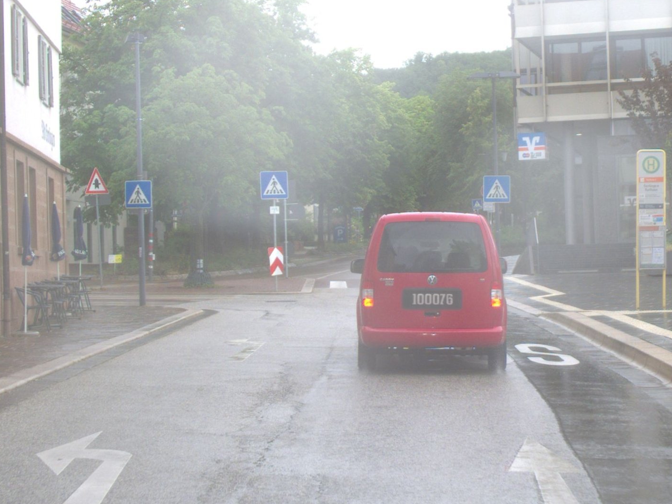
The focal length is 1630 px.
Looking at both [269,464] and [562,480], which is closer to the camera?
[562,480]

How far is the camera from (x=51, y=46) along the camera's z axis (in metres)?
31.3

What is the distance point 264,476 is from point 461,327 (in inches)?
302

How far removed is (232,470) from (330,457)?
86cm

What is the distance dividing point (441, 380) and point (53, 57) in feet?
52.7

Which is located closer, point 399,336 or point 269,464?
point 269,464

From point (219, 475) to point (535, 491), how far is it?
6.82ft

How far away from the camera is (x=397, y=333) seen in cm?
1785

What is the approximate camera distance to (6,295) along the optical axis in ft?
84.1

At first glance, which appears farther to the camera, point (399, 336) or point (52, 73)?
point (52, 73)

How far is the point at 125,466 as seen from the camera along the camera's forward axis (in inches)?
431

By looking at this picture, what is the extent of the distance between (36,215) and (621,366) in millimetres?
12577

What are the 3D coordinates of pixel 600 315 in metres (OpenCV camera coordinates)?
(4.53, 1.08, 27.78)

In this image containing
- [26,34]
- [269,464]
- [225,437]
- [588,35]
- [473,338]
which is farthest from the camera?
[588,35]

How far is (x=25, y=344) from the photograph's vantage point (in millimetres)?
22472

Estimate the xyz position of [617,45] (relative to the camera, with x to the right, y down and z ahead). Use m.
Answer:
(11.44, -8.34, 66.14)

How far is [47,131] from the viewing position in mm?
30400

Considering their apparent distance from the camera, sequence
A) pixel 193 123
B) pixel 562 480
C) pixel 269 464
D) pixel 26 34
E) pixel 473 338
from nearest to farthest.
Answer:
1. pixel 562 480
2. pixel 269 464
3. pixel 473 338
4. pixel 26 34
5. pixel 193 123

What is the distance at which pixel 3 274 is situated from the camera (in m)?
25.6

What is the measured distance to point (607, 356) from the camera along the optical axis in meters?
21.6

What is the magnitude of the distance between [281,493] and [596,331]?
1633 cm

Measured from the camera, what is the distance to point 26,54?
27976mm

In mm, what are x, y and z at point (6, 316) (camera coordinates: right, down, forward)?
(-5127, 1003, 25580)
